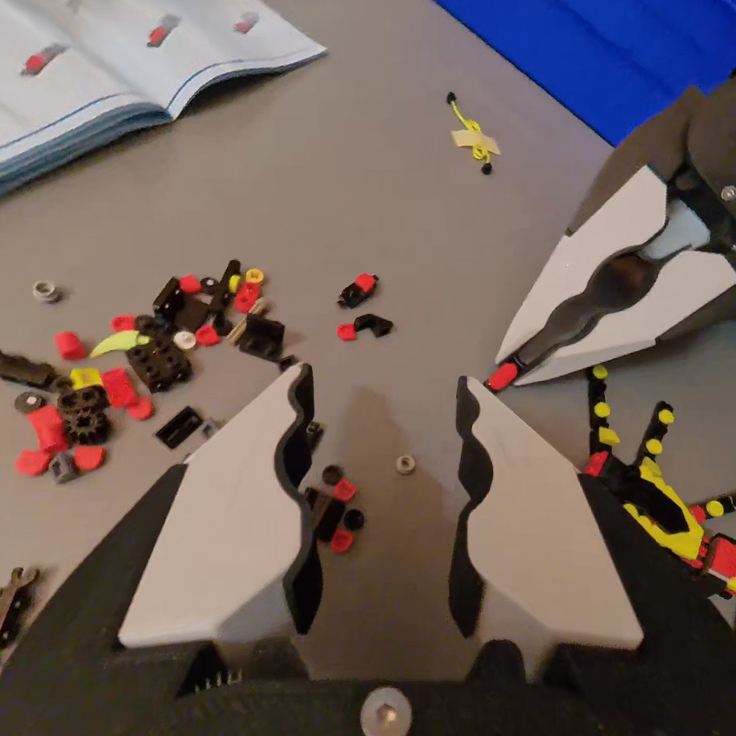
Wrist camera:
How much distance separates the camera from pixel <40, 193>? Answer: 20.5 cm
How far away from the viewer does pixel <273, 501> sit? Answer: 8.3 cm
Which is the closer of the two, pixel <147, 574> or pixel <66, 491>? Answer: Pixel <147, 574>
